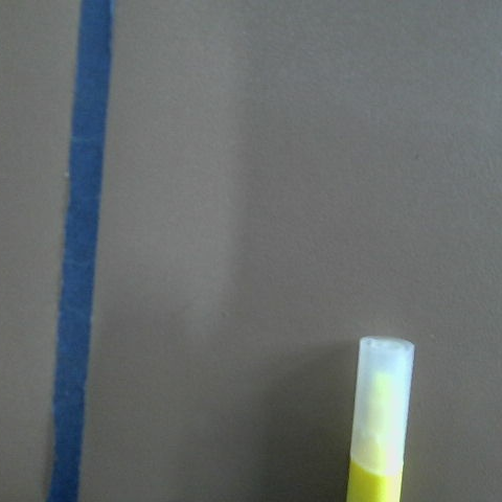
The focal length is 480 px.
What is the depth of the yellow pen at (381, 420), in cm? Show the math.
Real span ≈ 1.6 cm
Edge pixels: (353, 418), (407, 423)
Span in the image = √((407 - 353)² + (423 - 418)²) = 54 px
Depth = focal length · real span / span in the image = 480 · 1.6 / 54 = 14.2 cm
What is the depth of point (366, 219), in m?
0.144
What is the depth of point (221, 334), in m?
0.147
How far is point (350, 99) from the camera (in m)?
0.141
